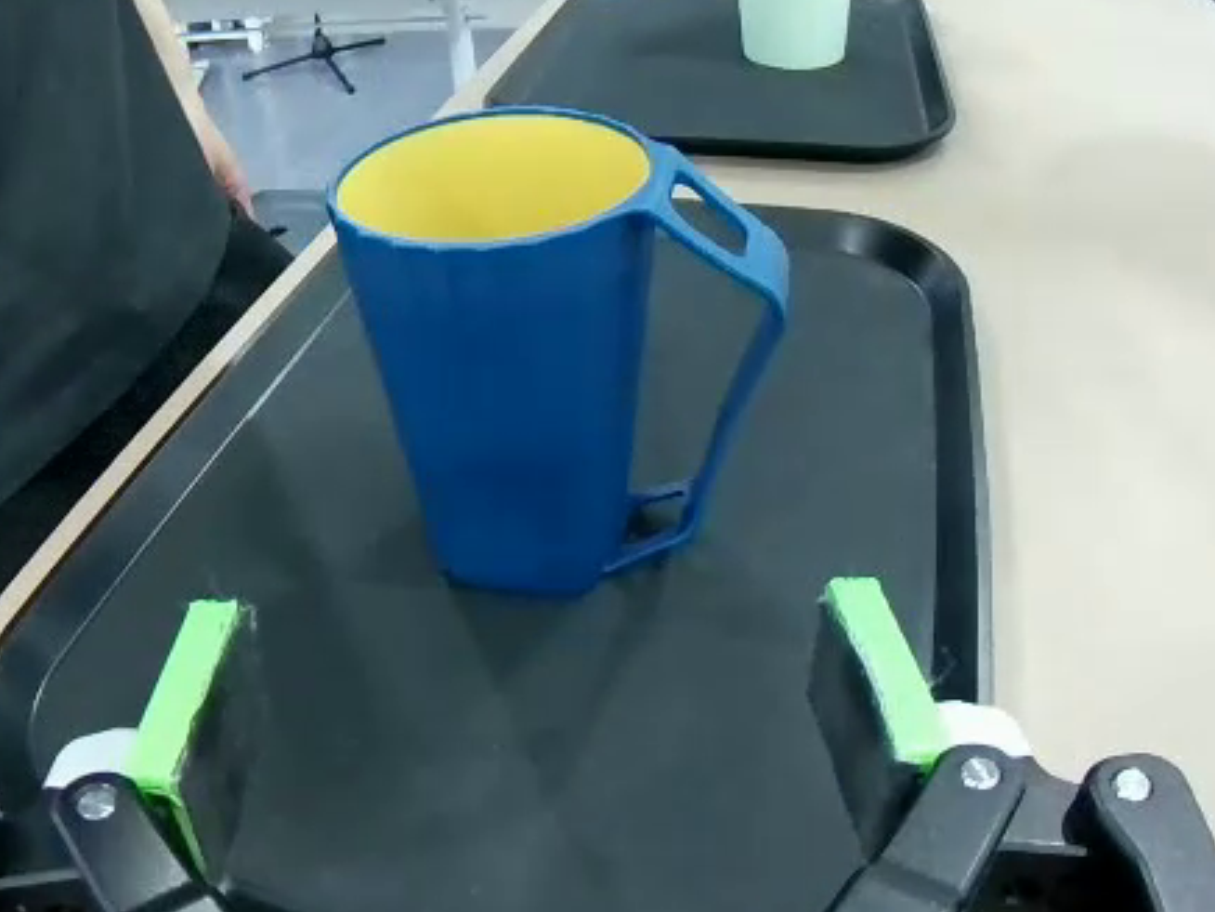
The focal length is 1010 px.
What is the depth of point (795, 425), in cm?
32.2
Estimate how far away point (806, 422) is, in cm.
32.1
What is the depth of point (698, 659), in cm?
24.8
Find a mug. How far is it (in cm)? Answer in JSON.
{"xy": [477, 263], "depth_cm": 20.6}
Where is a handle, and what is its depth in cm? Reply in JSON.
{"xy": [764, 277], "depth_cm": 22.0}
